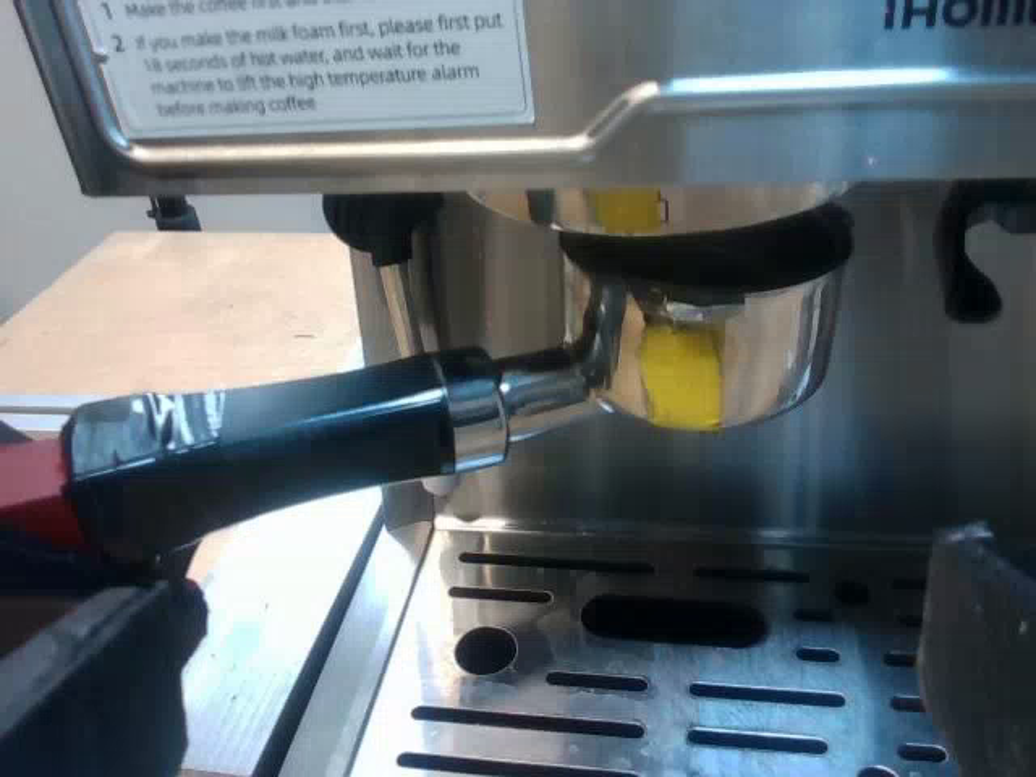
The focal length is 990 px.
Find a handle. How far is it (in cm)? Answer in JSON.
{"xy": [259, 454], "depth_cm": 19.3}
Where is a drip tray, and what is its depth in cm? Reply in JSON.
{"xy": [680, 680], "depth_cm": 28.6}
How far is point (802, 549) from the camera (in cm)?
32.8
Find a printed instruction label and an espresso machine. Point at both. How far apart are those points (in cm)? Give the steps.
Printed instruction label: at (308, 57), depth ≈ 15.3 cm
Espresso machine: at (777, 114), depth ≈ 14.6 cm
Offset in the image plane ≈ 7.1 cm
Depth offset = 15.3 − 14.6 = 0.7 cm
Straight-line distance = √(offset in the image plane² + depth offset²) = √(7.1² + 0.7²) = 7.1 cm
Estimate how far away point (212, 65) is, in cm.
15.6
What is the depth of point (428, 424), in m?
0.204
